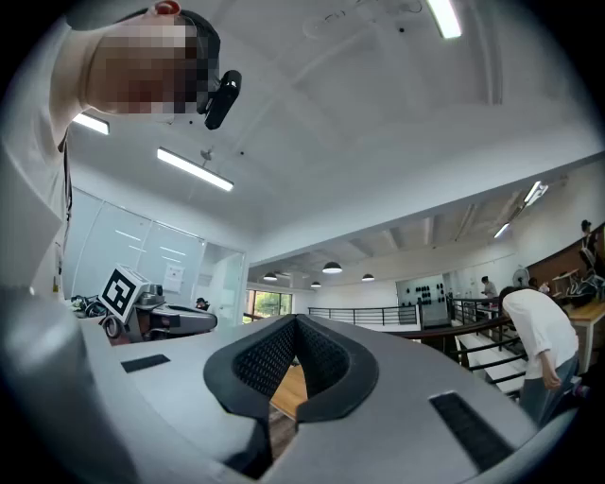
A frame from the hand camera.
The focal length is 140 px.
[request] Say the depth of point (x=386, y=236). I need it in m. Reply in plain English.
[reply] Point (x=386, y=236) has a depth from the camera of 5.09 m.
[request] Where along the depth axis is point (x=366, y=323), counting from the camera in m? Reply in plain English.
[reply] From where the picture was taken, point (x=366, y=323) is about 6.41 m away.
[request] the depth at point (x=232, y=194) in m? Reply in plain English.
[reply] The distance from the camera to point (x=232, y=194) is 3.36 m.
[request] Pick the nearer of point (x=364, y=313) and point (x=296, y=150). Reply in plain English.
[reply] Between point (x=364, y=313) and point (x=296, y=150), the one closer to the camera is point (x=296, y=150).
[request] Estimate how far from the lens point (x=339, y=171) is. I need it in m. Reply in plain English.
[reply] Point (x=339, y=171) appears at a camera distance of 2.41 m.
[request] how far point (x=364, y=313) from point (x=296, y=150)
I need it in m. Reply in plain English.
[reply] The vector from point (x=364, y=313) to point (x=296, y=150) has a length of 7.70 m.
[request] I want to know how far point (x=290, y=147) is from the camera. I need it in m. Reply in plain English.
[reply] The distance between the camera and point (x=290, y=147) comes out to 2.39 m.
[request] Let me check the distance from point (x=290, y=147) to point (x=386, y=236). I need it in m. Reply in plain English.
[reply] The direct distance between point (x=290, y=147) and point (x=386, y=236) works out to 4.68 m.
